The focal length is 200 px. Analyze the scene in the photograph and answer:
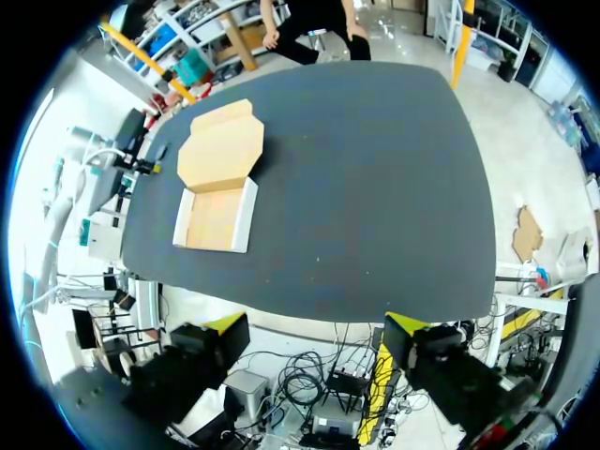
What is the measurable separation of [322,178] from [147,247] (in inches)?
23.10

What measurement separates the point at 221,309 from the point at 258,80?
1.338 m

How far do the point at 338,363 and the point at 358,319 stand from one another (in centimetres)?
78.7

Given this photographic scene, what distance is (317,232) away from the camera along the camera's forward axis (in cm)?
34.3

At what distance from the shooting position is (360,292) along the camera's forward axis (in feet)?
1.018

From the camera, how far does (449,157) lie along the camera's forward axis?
30.5 centimetres

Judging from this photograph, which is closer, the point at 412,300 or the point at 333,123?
the point at 412,300

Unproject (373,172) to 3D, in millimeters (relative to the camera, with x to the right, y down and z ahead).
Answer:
(111, -127, 338)

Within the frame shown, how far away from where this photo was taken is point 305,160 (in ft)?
1.227

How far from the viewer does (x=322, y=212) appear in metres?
0.347

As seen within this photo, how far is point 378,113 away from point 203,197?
456mm

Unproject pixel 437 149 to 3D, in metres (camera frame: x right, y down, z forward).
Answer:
(0.253, -0.187, 0.314)

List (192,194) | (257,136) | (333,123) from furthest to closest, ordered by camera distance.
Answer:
(192,194) > (333,123) > (257,136)

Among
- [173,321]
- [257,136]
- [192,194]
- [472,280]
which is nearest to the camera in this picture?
[472,280]

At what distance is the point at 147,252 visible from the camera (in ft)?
1.533

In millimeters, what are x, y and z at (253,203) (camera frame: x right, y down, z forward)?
(-122, -74, 381)

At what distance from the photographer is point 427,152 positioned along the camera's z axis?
318 millimetres

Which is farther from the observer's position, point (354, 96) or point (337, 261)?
point (354, 96)

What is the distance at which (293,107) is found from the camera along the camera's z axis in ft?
1.350

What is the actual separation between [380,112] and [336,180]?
0.674 feet

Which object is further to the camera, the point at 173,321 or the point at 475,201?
the point at 173,321

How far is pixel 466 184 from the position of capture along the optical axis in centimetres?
29.0

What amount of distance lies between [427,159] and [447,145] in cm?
7.2
